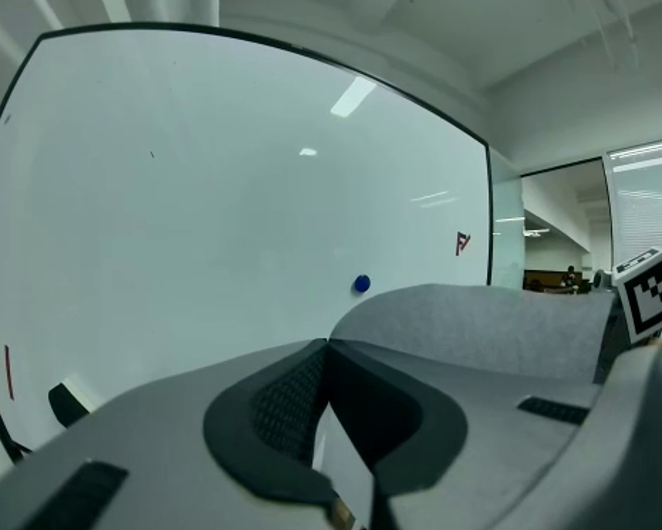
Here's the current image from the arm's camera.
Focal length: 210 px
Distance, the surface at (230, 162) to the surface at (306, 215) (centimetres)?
~13.8 cm

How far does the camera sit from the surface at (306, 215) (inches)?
~12.7 in

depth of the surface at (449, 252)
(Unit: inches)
~18.0 in

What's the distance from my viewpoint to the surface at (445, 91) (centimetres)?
~155.6 cm

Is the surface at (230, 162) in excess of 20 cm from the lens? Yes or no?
Yes

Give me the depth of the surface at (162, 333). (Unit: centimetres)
~25.7 cm

